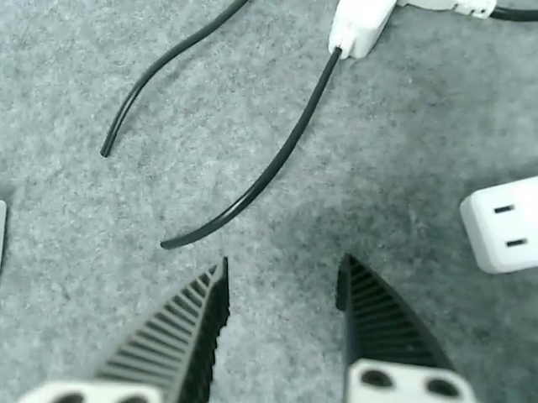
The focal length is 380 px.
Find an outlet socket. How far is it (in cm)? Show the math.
Pixel: (503, 236)
Endpoints: (496, 186), (517, 270)
Apparent size = √((517 − 496)² + (270 − 186)²) = 87 px
Real size ≈ 3.0 cm
Depth = focal length × real size ÷ apparent size = 380 × 3.0 ÷ 87 = 13.1 cm
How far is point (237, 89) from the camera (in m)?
0.187
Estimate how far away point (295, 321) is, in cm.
15.7
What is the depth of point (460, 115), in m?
0.161
